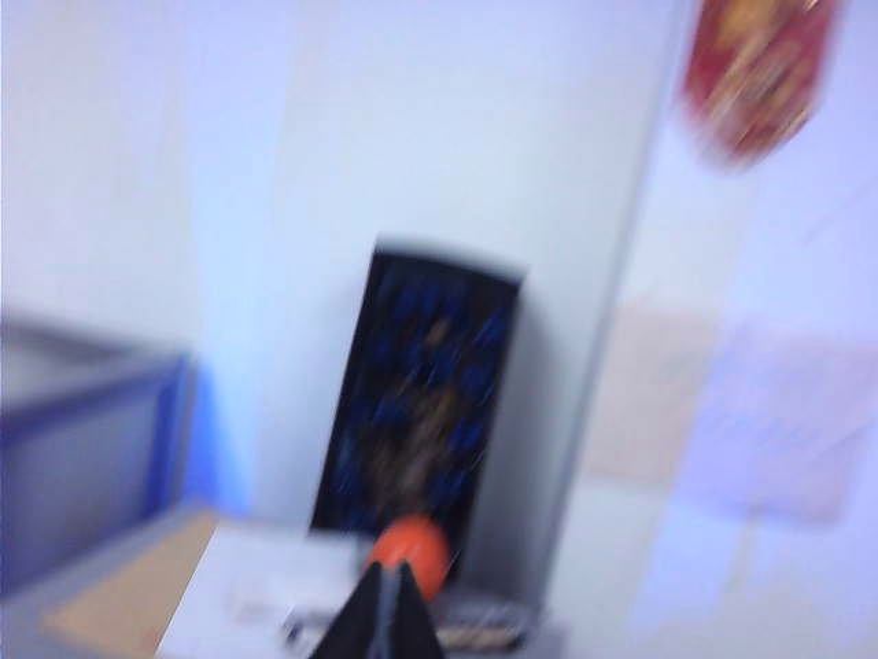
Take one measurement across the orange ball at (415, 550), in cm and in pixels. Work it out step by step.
Actual size ≈ 7.3 cm
Opposite edges: (384, 531), (448, 571)
Apparent size = √((448 − 384)² + (571 − 531)²) = 75 px
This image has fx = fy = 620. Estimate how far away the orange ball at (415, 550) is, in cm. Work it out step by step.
Distance = focal length × actual size ÷ apparent size = 620 × 7.3 ÷ 75 = 60.3 cm
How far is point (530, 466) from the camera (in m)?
0.960
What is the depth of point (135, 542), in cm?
62.7
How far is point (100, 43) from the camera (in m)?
0.990
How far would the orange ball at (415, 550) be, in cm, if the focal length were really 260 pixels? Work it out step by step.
Distance = focal length × actual size ÷ apparent size = 260 × 7.3 ÷ 75 = 25.3 cm
